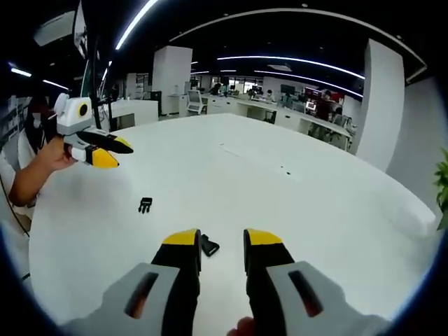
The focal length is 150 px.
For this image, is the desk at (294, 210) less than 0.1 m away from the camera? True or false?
False
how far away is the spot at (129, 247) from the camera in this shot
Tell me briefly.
The scene depth at the spot at (129, 247) is 0.144 m.
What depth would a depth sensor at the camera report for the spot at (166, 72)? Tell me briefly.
The spot at (166, 72) is at a depth of 3.639 m.
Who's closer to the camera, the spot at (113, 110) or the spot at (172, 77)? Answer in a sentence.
Measured from the camera, the closer of the spot at (113, 110) and the spot at (172, 77) is the spot at (113, 110).
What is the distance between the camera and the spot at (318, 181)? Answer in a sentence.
Relative to the camera, the spot at (318, 181) sits at a depth of 0.327 m.
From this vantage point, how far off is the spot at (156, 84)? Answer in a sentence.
The camera is separated from the spot at (156, 84) by 4.056 m.
